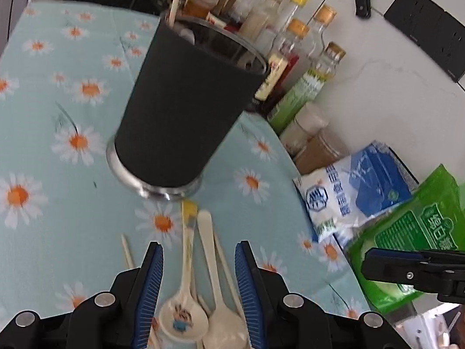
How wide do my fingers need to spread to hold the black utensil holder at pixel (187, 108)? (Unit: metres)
Best guess: 0.097 m.

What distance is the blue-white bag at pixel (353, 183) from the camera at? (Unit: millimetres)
It's roughly 363 mm from the lens.

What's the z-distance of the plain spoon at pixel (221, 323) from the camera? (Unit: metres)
Looks like 0.214 m.

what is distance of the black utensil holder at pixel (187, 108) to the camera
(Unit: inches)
Looks like 8.3 in.

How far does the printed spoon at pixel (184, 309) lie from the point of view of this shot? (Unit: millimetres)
220 mm or so.

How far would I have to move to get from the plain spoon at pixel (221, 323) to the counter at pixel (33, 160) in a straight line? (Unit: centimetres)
Around 24.2 cm, point to point.

